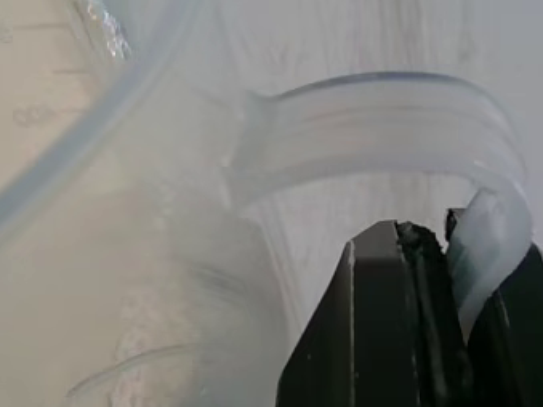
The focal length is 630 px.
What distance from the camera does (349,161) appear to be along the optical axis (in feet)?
0.252

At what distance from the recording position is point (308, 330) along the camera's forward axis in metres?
0.067

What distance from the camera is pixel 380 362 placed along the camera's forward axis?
60 millimetres

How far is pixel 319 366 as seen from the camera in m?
0.063

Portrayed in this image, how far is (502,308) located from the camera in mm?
64

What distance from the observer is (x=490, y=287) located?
0.066 metres
